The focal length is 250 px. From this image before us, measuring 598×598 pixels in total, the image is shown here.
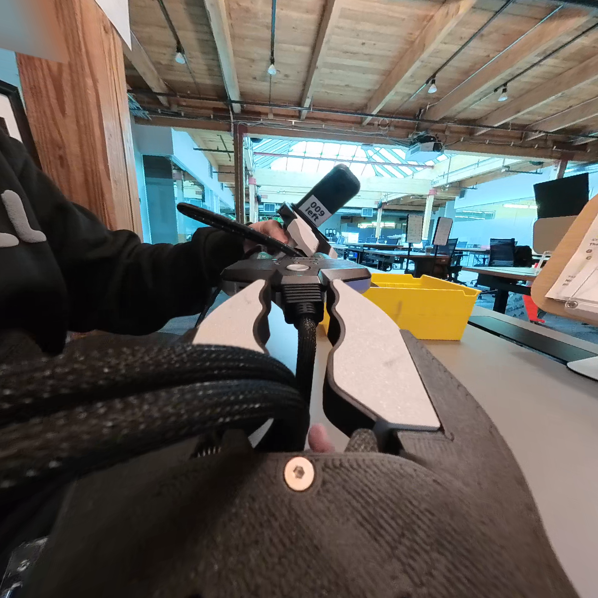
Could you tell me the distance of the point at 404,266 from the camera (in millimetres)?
4947

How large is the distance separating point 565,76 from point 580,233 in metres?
5.79

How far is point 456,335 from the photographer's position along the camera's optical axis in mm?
486

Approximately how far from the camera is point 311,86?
378.6cm

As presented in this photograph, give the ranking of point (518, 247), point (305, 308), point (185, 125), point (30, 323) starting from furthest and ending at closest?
point (185, 125)
point (518, 247)
point (30, 323)
point (305, 308)

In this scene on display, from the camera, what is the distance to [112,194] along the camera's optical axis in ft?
2.31

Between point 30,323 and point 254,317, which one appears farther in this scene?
point 30,323

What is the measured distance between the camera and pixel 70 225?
1.094ft

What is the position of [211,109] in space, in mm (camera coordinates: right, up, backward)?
(-1640, 3563, -4710)

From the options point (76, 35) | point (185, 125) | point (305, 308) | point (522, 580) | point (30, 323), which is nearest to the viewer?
point (522, 580)

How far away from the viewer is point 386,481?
0.05 meters

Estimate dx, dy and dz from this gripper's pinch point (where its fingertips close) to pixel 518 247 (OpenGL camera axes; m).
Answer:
(3.353, 0.774, -3.685)

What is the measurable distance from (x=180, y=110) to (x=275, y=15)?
8.517 ft

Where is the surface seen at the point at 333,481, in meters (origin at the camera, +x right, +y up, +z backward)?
(0.007, -0.035, -0.049)

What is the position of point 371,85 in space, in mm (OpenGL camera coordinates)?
(1208, 3562, -4186)

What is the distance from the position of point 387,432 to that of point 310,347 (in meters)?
0.06

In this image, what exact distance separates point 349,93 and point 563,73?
3144 millimetres

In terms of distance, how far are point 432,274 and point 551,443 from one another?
378.0 cm

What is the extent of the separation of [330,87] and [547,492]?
551.6cm

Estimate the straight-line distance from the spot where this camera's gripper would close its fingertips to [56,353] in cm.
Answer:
35.9

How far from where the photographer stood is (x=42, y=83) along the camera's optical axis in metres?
0.62

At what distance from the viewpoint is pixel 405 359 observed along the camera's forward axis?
81 mm

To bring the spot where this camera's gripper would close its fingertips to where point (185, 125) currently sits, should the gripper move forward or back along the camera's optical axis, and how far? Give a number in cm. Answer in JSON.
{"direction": "forward", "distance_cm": 449.0}

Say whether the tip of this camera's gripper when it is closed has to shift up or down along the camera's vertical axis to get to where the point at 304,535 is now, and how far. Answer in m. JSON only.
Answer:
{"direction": "down", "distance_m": 0.048}

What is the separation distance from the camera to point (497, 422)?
0.27m

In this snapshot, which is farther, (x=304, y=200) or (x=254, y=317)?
(x=304, y=200)
